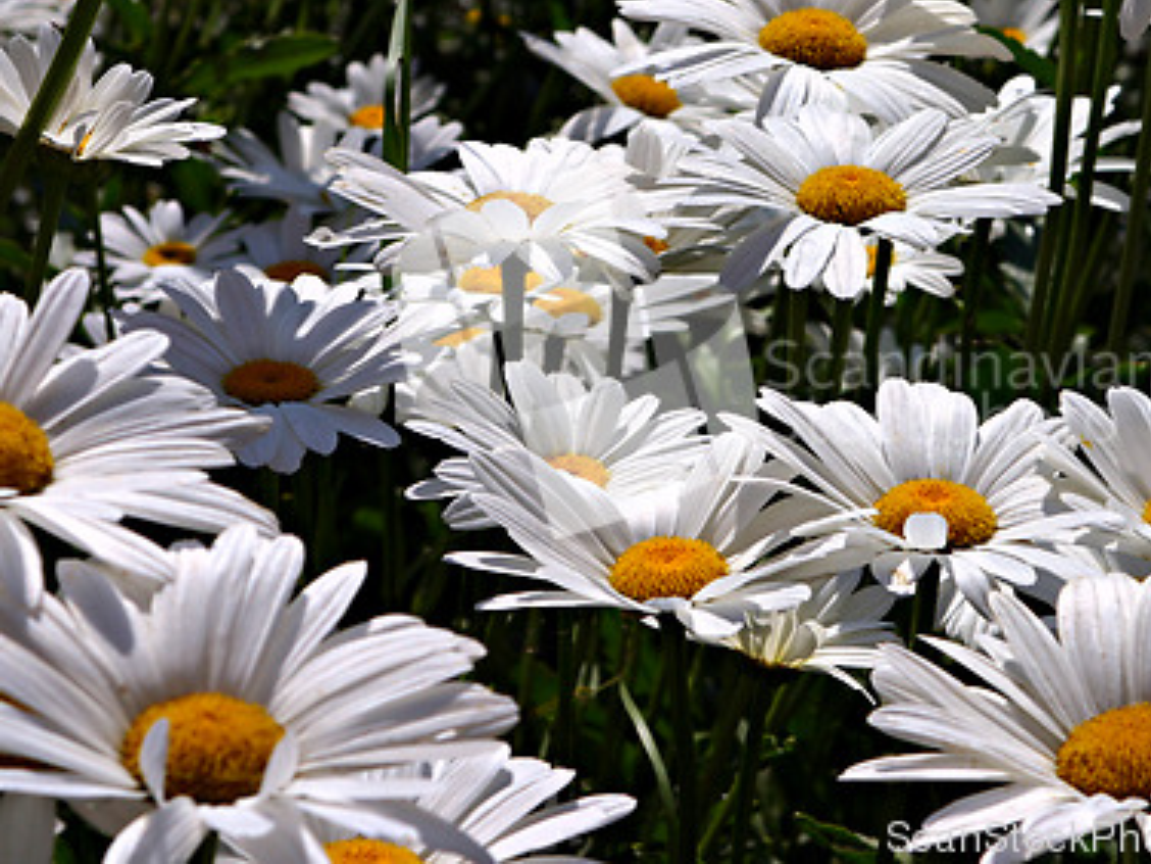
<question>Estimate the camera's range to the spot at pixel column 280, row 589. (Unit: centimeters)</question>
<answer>About 37.1 cm.</answer>
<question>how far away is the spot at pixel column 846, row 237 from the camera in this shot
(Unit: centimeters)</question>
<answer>About 49.4 cm.</answer>
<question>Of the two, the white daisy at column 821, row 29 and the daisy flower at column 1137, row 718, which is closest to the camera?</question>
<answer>The daisy flower.</answer>
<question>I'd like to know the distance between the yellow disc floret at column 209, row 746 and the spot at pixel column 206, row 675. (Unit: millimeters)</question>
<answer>About 19 mm.</answer>
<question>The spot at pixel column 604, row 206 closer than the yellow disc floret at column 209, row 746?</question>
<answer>No.</answer>
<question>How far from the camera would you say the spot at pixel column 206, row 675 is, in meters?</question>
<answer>About 0.368 m.</answer>
